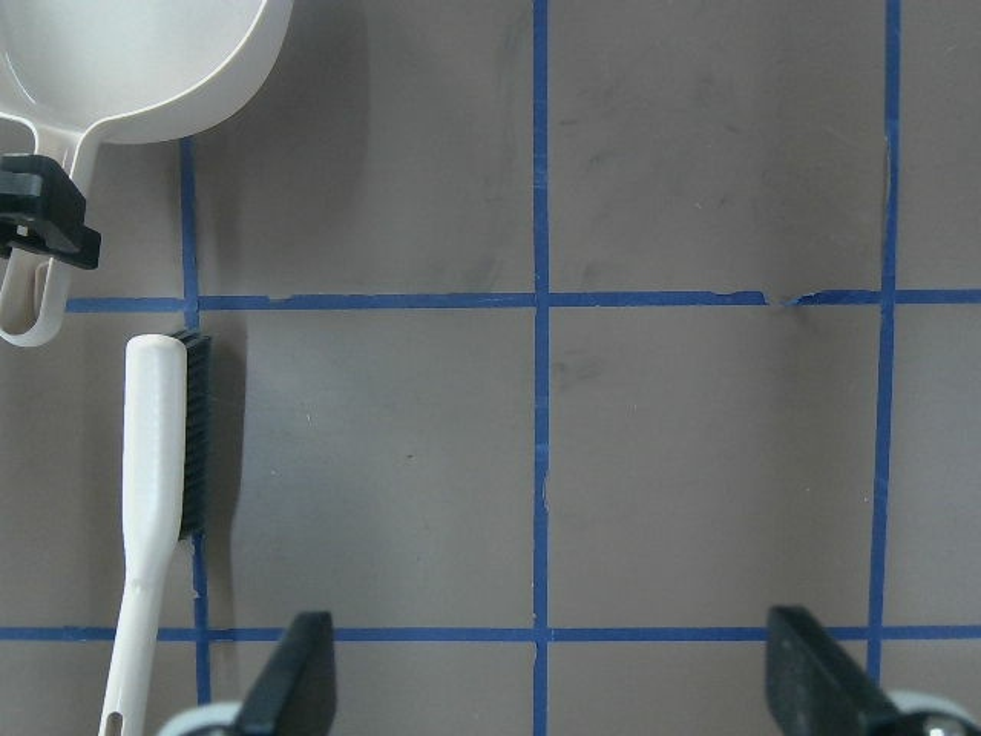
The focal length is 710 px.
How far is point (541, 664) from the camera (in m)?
0.509
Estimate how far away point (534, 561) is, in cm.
50.4
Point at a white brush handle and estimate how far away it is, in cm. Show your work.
Position in the image: (155, 413)
Endpoints: (124, 534), (177, 538)
Apparent size = √((177 − 124)² + (538 − 534)²) = 53 px
Physical size ≈ 3.2 cm
Depth = focal length × physical size / apparent size = 710 × 3.2 / 53 = 42.9 cm
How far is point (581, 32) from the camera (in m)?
0.474
